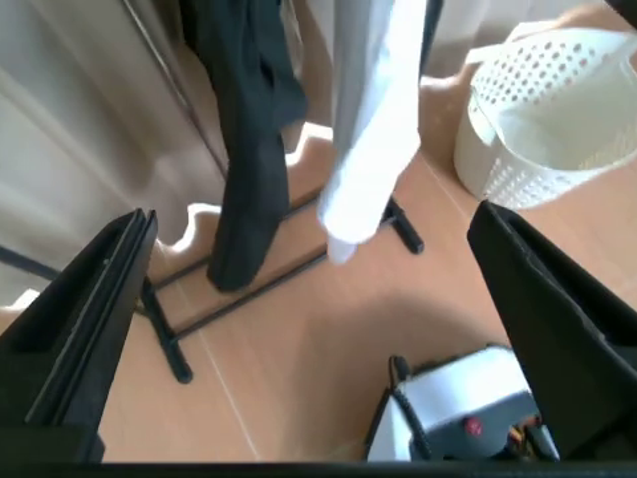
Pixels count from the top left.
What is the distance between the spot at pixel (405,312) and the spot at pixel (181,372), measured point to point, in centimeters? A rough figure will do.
About 66 cm apart.
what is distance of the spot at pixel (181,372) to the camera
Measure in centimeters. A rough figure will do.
Somewhere near 120 cm.
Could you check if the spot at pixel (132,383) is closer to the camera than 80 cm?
no
